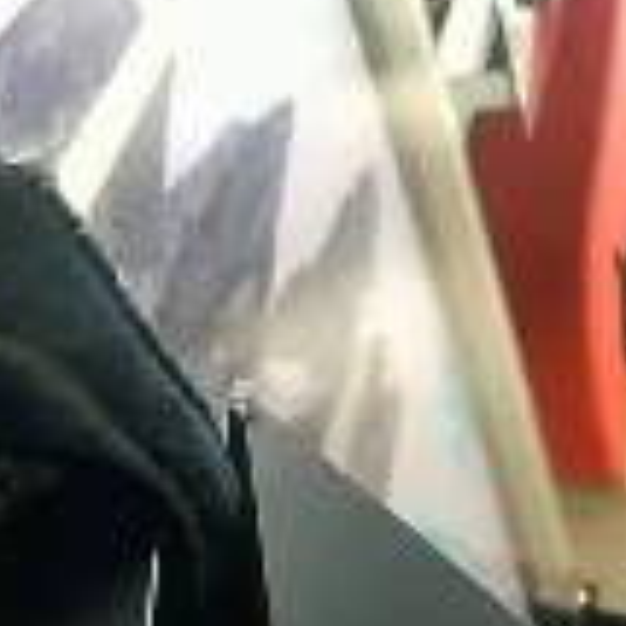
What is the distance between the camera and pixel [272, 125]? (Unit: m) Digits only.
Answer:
0.87
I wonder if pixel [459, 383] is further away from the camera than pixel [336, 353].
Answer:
yep
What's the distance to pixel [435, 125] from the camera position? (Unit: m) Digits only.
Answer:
1.19
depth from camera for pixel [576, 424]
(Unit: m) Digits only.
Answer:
4.32
